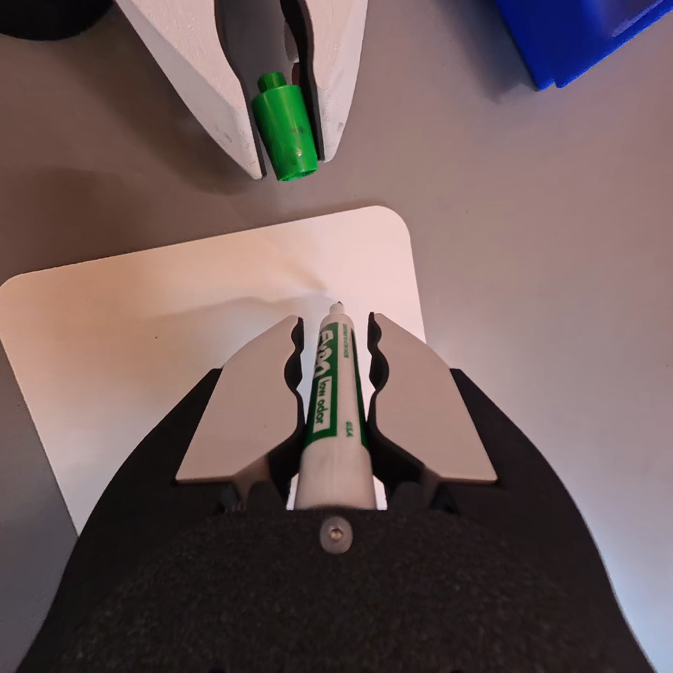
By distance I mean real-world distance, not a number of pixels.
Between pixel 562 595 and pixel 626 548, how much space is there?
0.29m

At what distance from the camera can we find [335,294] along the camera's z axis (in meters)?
0.17

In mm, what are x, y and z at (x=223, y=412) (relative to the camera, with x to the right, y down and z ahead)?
(-31, 21, 78)

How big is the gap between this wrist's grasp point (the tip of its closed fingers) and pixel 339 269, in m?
0.04

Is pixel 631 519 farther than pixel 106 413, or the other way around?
pixel 631 519

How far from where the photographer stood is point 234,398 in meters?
0.08

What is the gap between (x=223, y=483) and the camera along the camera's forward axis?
0.06 meters

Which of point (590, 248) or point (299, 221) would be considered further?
point (590, 248)

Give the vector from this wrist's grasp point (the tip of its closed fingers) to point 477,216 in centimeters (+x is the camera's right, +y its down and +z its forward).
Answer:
(8.9, -6.6, 3.2)

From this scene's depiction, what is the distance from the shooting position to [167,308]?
15.9cm

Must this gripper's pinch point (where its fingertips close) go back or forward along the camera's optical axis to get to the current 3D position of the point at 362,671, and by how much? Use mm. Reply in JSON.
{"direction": "back", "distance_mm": 108}

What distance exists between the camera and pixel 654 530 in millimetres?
224

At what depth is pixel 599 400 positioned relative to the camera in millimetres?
203

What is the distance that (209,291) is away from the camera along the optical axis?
0.527 feet

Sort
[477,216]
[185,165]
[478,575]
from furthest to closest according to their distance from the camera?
[477,216] → [185,165] → [478,575]

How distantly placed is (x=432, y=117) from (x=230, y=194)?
0.412ft

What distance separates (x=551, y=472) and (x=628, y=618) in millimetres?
324

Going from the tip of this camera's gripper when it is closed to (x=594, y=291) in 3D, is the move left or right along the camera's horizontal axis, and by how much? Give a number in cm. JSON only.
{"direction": "right", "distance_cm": 17.6}

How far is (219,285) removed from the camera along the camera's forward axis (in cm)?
16.1

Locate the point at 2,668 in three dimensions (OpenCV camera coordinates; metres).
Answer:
(-0.203, 0.201, 0.171)

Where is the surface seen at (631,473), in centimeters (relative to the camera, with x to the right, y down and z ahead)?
(22.4, 10.4, 21.5)

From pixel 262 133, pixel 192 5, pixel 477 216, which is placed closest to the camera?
pixel 192 5

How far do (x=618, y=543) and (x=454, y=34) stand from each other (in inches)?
14.69

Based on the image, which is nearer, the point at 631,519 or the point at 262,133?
the point at 262,133

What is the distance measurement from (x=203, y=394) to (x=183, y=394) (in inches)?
3.82

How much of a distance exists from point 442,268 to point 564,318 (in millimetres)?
95

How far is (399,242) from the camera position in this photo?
0.17m
